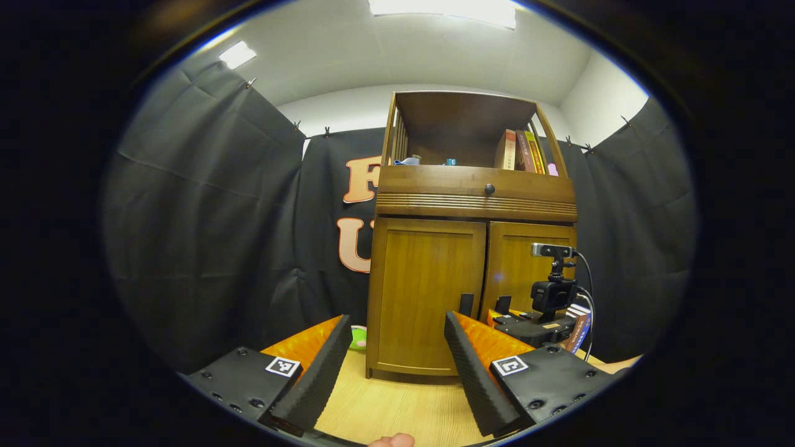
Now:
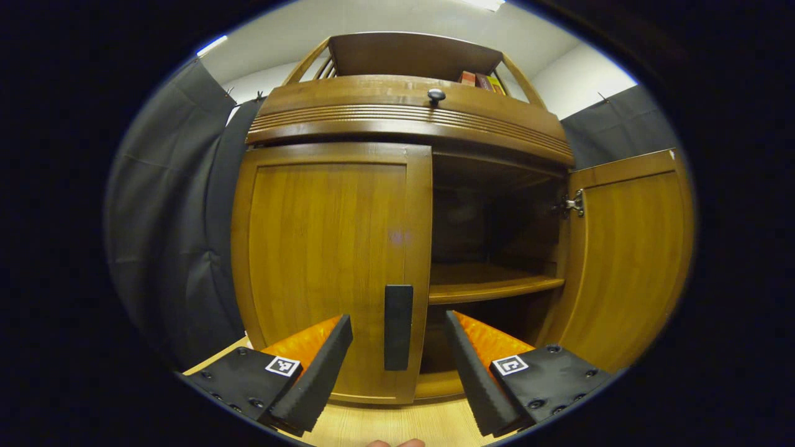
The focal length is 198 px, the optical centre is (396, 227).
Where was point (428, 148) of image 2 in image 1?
[484, 224]
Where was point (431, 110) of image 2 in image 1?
[486, 198]
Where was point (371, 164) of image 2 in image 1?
[454, 234]
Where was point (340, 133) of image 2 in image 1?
[435, 215]
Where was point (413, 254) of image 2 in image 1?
[473, 280]
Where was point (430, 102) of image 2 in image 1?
[486, 192]
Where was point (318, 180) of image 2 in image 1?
[427, 242]
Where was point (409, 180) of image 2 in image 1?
[474, 243]
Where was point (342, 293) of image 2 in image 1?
[436, 300]
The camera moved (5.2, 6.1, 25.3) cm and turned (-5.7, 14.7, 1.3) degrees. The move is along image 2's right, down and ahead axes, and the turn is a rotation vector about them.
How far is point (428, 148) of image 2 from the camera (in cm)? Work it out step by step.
Match in image 1: (484, 224)
Lens distortion: too large to triangulate
Estimated depth ≈ 24.8 cm
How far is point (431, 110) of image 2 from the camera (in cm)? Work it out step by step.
Match in image 1: (486, 198)
Lens distortion: too large to triangulate
Estimated depth ≈ 24.3 cm
